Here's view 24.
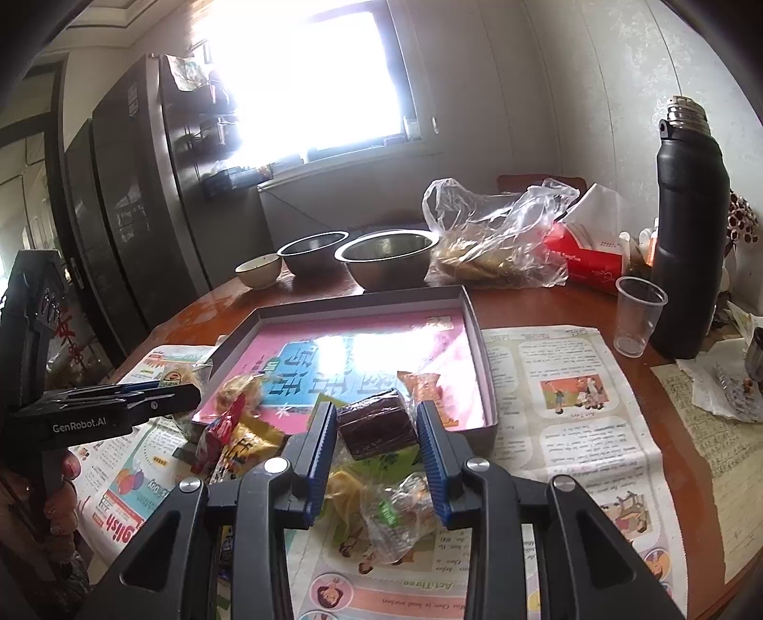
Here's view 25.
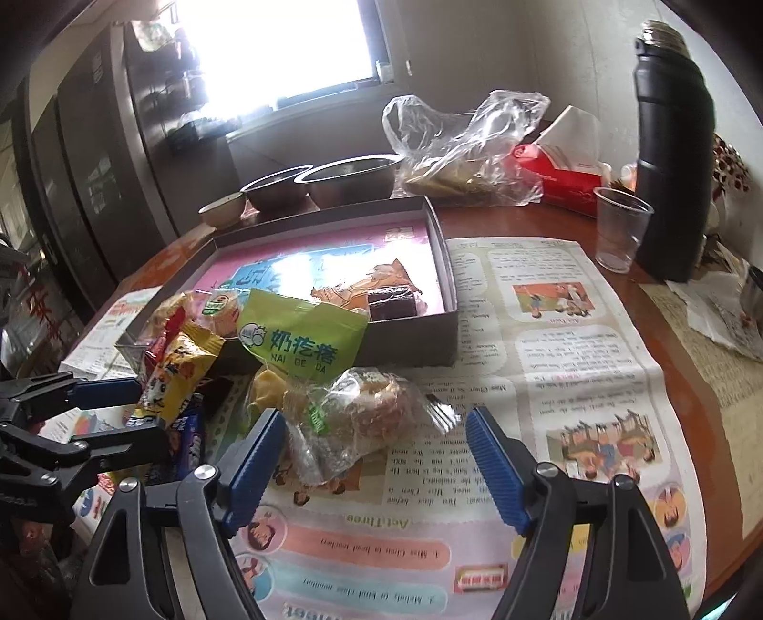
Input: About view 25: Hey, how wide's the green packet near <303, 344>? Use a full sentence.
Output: A grasp on the green packet near <303, 344> requires a jaw opening of about 0.043 meters.
